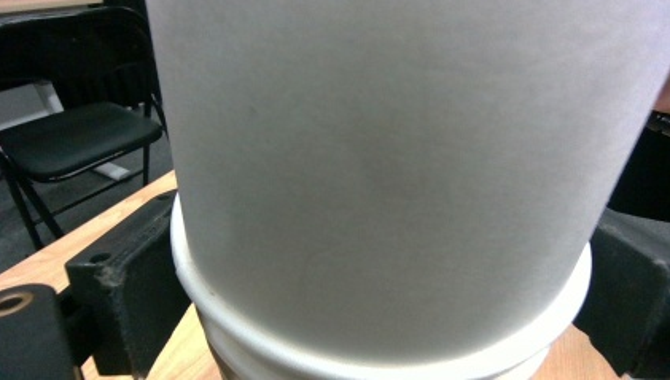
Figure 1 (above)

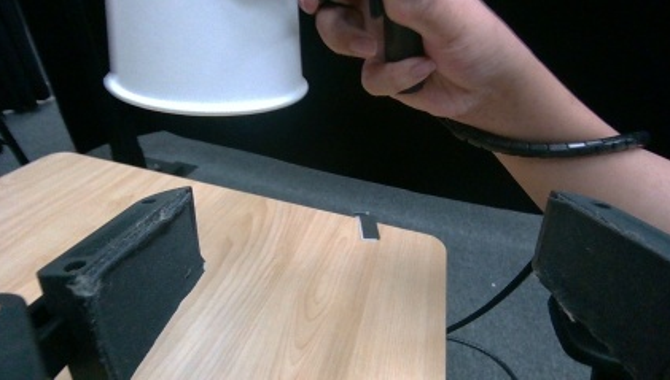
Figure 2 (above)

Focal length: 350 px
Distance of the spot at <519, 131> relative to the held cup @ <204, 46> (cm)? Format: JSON {"value_cm": 20.4}
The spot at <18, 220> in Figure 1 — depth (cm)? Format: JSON {"value_cm": 137.0}
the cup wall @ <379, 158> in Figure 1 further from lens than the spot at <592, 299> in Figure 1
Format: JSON {"value": false}
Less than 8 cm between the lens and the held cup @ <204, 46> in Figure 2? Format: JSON {"value": false}
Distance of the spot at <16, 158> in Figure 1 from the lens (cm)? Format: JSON {"value_cm": 89.9}
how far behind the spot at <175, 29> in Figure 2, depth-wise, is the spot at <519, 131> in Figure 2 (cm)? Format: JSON {"value_cm": 10.7}
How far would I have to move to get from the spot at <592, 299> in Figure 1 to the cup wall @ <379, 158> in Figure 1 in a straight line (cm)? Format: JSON {"value_cm": 7.0}
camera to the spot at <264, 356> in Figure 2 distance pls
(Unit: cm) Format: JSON {"value_cm": 29.1}
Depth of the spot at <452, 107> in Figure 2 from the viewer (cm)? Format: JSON {"value_cm": 22.3}
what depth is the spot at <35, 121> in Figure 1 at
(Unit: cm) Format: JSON {"value_cm": 108.1}
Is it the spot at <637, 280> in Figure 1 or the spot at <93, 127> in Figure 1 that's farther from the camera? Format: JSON {"value": "spot at <93, 127> in Figure 1"}
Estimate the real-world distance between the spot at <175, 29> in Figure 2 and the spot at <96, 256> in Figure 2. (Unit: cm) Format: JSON {"value_cm": 9.8}
